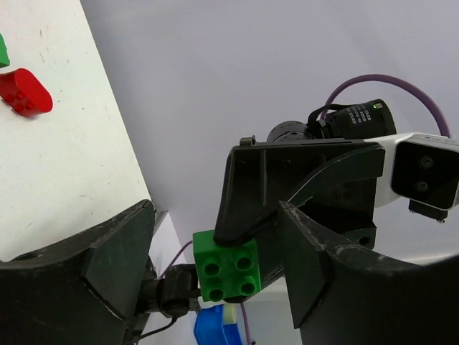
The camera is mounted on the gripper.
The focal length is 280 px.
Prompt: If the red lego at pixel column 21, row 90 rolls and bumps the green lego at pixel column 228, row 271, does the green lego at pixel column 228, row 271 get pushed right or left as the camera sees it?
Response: Right.

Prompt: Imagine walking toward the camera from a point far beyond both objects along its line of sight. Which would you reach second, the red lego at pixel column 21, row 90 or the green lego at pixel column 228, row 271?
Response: The green lego.

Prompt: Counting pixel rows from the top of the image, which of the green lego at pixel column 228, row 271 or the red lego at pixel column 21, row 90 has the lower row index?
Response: The red lego.

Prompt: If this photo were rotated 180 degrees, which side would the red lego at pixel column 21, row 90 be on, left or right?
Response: Right.

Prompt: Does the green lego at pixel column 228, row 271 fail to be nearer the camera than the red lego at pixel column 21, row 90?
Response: No.

